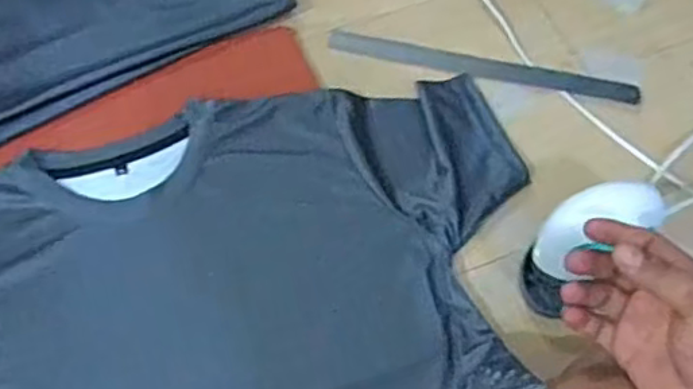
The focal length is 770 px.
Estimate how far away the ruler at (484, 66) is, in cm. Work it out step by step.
Endpoints: (328, 40), (641, 97)
Actual span ≈ 33.0 cm
Span in the image = √((641 - 328)² + (97 - 40)²) = 318 px
Distance = focal length · actual span / span in the image = 770 · 33.0 / 318 = 79.9 cm
